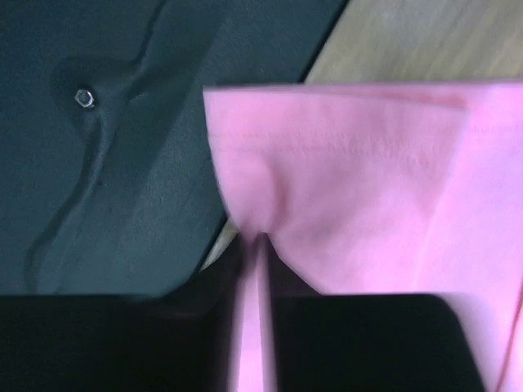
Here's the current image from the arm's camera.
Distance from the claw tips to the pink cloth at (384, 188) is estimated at 6.2 centimeters.
